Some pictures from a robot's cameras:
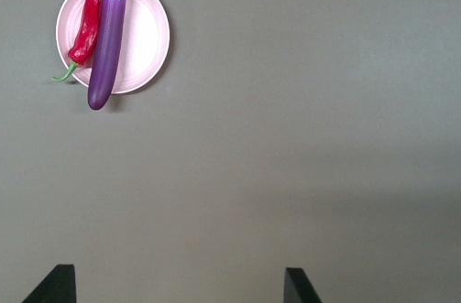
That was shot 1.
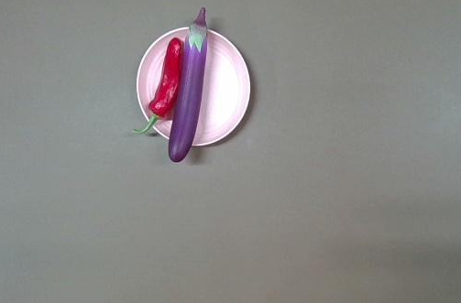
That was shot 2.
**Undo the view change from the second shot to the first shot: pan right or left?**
left

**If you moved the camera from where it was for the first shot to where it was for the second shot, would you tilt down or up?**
up

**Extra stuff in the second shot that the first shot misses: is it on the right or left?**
left

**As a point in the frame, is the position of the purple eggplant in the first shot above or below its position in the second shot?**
above

